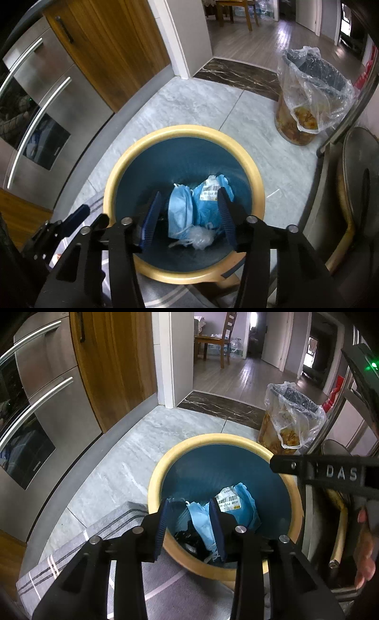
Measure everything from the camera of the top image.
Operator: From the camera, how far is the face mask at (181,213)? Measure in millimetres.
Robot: 329 mm.
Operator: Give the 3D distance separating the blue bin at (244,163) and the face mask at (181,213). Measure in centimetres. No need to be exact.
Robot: 20 cm.
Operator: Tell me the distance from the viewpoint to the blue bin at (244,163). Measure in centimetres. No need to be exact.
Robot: 21 cm.
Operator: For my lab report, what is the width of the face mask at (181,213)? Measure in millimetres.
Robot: 61 mm.
